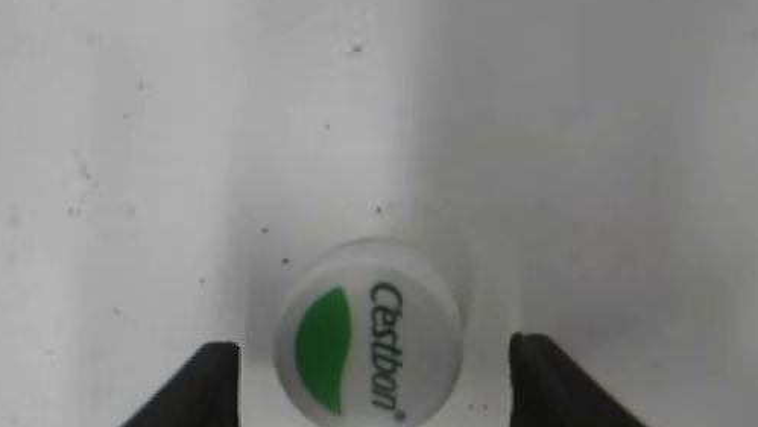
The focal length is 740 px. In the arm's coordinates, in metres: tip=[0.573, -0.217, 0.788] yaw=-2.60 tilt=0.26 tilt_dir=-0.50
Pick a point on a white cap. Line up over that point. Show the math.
White cap: pixel (366, 339)
Spot straight below the gripper: (374, 399)
Error right in the picture ≈ 0.000 m
Error up in the picture ≈ 0.013 m
Picture right, in the arm's axes = (cos(yaw), sin(yaw)) = (cos(-2.60), sin(-2.60)) = (-0.857, -0.516)
Picture up, in the arm's axes = (-sin(yaw), cos(yaw)) = (0.516, -0.857)
Move = error right × picture right + error up × picture up = 0.000 × (-0.857, -0.516) + 0.013 × (0.516, -0.857) = (0.007, -0.011) m
Goal = tip + move = (0.573, -0.217) + (0.007, -0.011) = (0.580, -0.228) m
Length of the move = √(0.007² + (-0.011)²) = 0.013 m
Lined up already (within 0.02 m)? 0.013 < 0.02, so yes
